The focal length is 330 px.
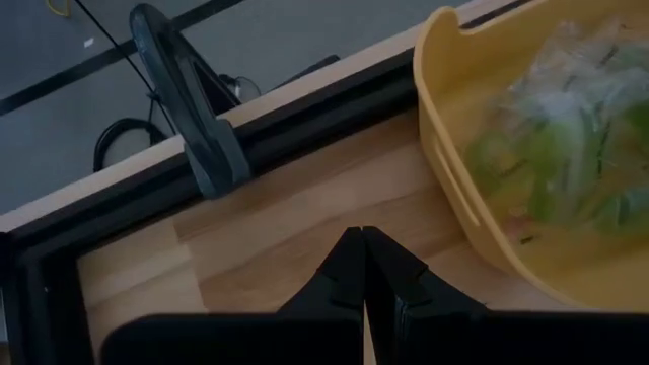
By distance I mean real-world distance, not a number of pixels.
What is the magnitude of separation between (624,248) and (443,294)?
0.122 meters

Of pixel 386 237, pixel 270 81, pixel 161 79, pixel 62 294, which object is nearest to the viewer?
pixel 386 237

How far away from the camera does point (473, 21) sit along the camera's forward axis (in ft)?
0.510

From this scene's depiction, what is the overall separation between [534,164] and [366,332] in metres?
0.094

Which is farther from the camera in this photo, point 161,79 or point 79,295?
point 79,295

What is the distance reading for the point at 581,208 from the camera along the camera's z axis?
11.5 cm

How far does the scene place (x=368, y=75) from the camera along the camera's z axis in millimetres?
149

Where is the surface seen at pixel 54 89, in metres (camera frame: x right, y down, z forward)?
(-1.107, -0.389, 1.320)

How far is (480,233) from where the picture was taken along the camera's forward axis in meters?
0.111

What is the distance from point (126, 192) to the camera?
0.153 metres

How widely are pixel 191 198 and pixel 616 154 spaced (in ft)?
0.552

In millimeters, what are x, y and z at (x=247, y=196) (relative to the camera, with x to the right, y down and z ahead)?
(-39, 5, 164)

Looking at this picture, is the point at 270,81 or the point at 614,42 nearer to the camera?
the point at 614,42

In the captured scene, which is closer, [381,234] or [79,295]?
[381,234]

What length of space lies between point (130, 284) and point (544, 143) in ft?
0.626

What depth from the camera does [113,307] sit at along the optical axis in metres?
0.162

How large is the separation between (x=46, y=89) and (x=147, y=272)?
162.8 centimetres

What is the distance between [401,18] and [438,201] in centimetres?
116.2

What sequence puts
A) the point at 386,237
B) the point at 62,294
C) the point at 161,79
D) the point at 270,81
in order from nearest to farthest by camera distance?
the point at 386,237, the point at 161,79, the point at 62,294, the point at 270,81

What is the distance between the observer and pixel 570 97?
0.350 feet

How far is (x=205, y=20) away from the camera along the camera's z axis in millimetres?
1254

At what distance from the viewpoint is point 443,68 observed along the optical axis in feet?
0.452

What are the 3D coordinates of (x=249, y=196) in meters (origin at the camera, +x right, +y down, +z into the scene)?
(-0.038, 0.005, 0.164)
